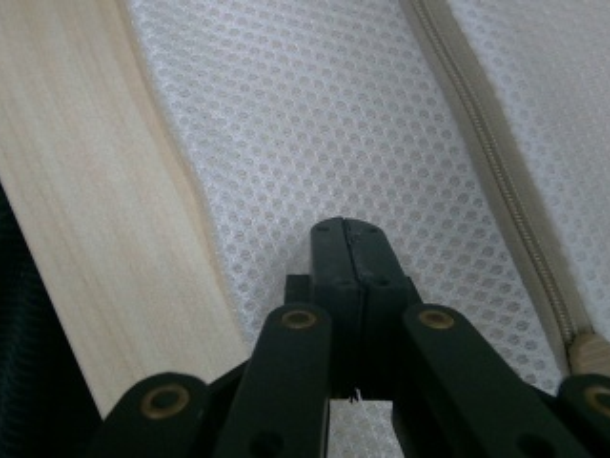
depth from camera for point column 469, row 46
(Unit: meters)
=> It's roughly 0.118 m from the lens.
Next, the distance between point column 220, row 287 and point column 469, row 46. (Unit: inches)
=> My estimate is 3.9 in.
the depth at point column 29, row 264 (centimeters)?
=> Point column 29, row 264 sits about 13.5 cm away.
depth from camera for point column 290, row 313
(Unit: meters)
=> The depth is 0.063 m.
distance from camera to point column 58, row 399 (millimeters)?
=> It's roughly 132 mm from the lens.
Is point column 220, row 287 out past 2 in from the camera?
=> yes
